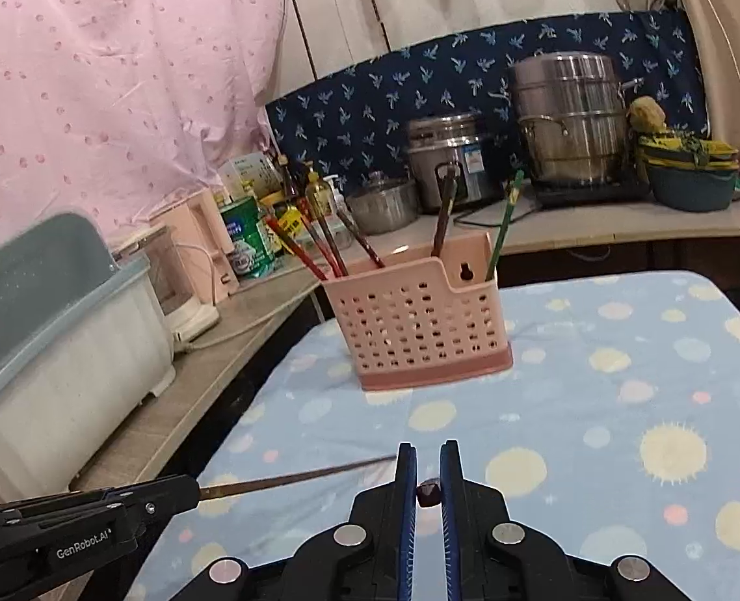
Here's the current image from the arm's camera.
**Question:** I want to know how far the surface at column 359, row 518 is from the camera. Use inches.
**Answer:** Roughly 3.3 in.

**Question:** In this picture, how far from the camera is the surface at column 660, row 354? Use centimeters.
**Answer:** Roughly 35.0 cm.

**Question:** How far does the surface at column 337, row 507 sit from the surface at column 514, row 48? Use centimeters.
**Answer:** Roughly 124.9 cm.

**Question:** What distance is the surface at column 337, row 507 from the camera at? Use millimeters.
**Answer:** Roughly 329 mm.

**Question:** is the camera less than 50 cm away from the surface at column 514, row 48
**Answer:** No.

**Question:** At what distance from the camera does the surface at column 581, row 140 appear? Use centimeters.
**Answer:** Roughly 75.4 cm.

